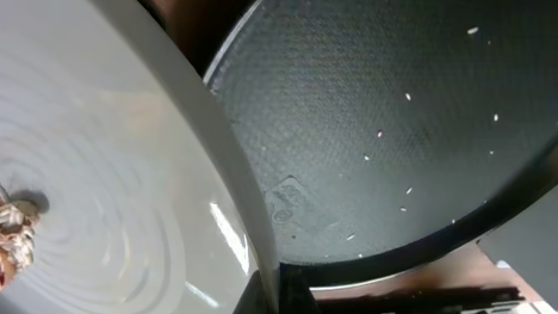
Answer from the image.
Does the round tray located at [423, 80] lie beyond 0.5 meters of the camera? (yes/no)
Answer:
no
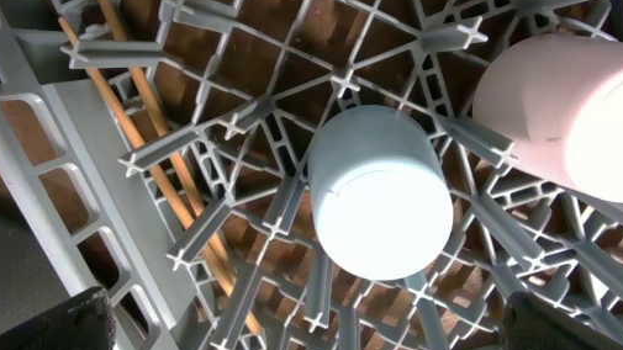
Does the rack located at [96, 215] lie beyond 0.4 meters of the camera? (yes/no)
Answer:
no
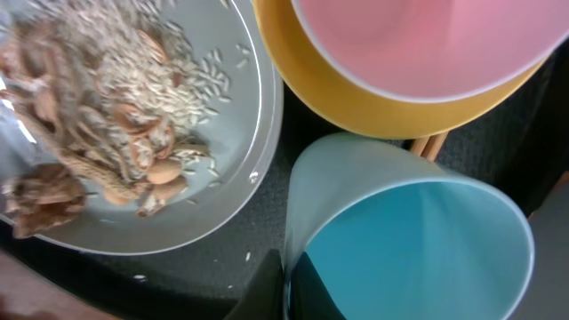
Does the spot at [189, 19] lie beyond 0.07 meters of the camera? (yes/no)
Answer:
yes
